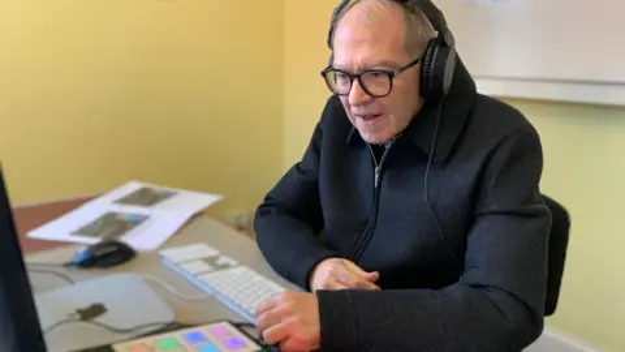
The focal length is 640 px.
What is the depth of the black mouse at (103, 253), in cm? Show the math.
Endpoints: (71, 263), (135, 250)
Actual size ≈ 12.7 cm
Size in the image = √((135 − 71)² + (263 − 250)²) = 65 px
Distance = focal length × actual size ÷ size in the image = 640 × 12.7 ÷ 65 = 125.0 cm
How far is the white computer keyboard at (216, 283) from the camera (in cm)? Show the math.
Endpoints: (158, 251), (254, 315)
Actual size ≈ 20.8 cm
Size in the image = √((254 − 158)² + (315 − 251)²) = 115 px
Distance = focal length × actual size ÷ size in the image = 640 × 20.8 ÷ 115 = 115.8 cm
